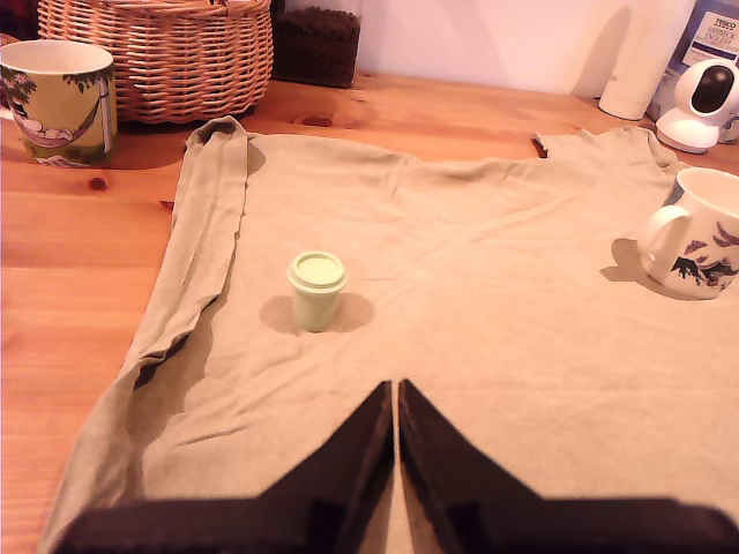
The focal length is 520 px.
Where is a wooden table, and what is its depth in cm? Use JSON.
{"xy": [71, 277], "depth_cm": 33.2}
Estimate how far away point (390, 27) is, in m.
0.745
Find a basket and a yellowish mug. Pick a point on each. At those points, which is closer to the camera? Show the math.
Basket: pixel (163, 59), depth ~ 45.8 cm
Yellowish mug: pixel (59, 98), depth ~ 39.1 cm
Compare the depths: 39.1 < 45.8
Answer: yellowish mug
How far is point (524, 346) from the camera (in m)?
0.342
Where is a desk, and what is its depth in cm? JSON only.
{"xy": [71, 381], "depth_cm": 27.1}
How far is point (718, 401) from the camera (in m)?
0.333
